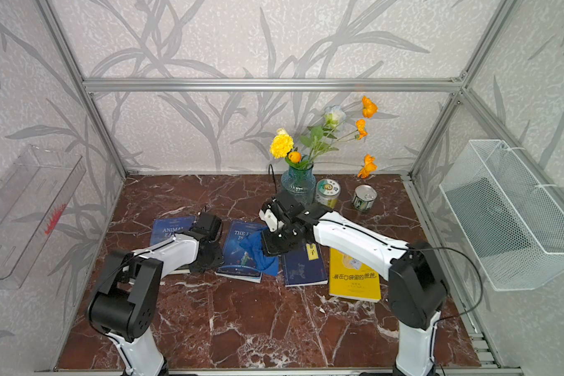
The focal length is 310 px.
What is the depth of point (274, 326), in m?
0.857
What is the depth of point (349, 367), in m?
0.797
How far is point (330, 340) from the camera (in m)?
0.832
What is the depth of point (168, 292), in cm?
92.0
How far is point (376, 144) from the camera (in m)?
1.182
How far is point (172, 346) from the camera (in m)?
0.822
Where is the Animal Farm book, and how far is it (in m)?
(162, 229), 1.055 m
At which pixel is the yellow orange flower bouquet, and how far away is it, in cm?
(370, 166), 91.8 cm
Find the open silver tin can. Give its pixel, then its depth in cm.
(364, 197), 108.8 cm
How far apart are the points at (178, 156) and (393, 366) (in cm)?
98.0
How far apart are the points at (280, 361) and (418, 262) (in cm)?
46.0
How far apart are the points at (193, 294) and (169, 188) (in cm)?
45.6
